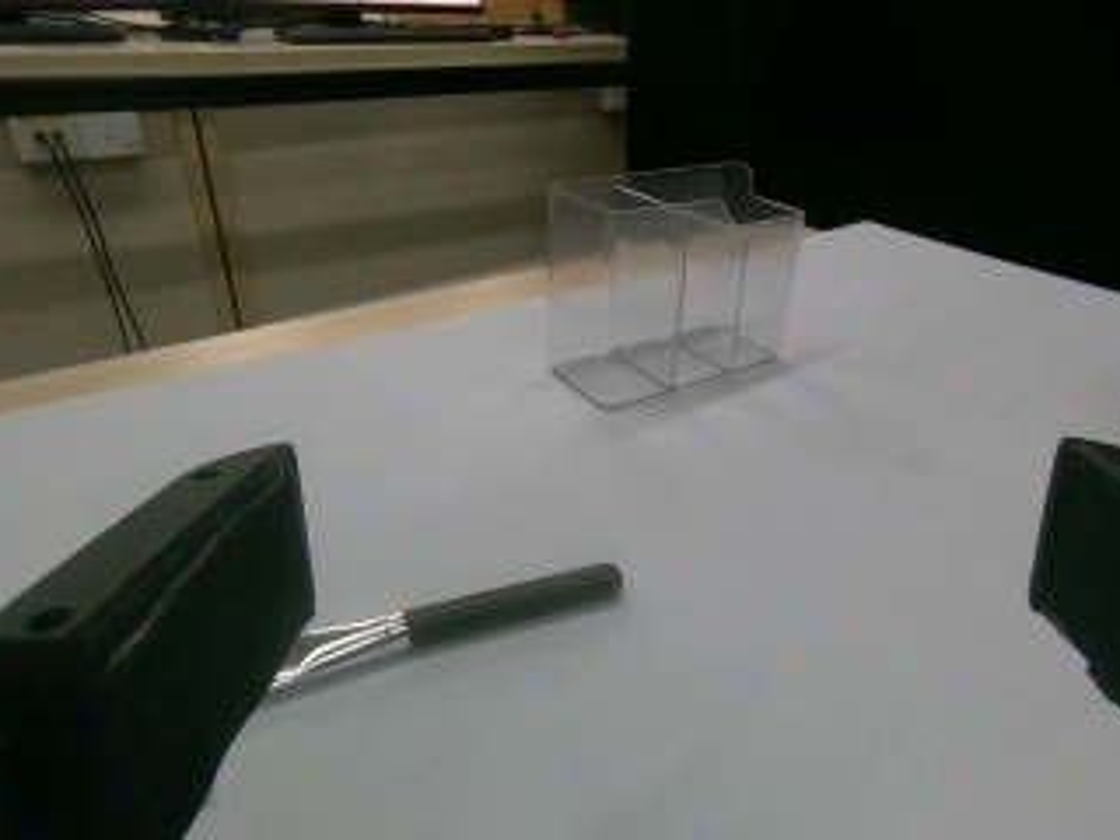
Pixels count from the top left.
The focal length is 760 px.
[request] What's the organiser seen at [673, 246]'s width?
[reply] Just about 13.0 cm.
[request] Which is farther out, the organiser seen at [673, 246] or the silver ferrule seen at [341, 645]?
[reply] I think the organiser.
